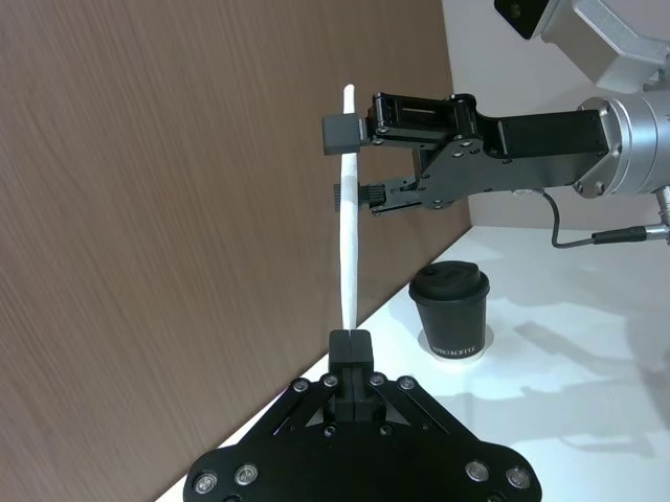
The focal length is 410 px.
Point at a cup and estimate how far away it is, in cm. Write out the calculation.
Location: (453, 315)
Endpoints: (449, 260), (449, 358)
Span in the image = 358 - 260 = 98 px
Physical span: about 11.4 cm
Depth = focal length * physical span / span in the image = 410 * 11.4 / 98 = 47.7 cm
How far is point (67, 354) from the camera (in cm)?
34.0
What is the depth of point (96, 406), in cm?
36.0
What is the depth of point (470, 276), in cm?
45.5
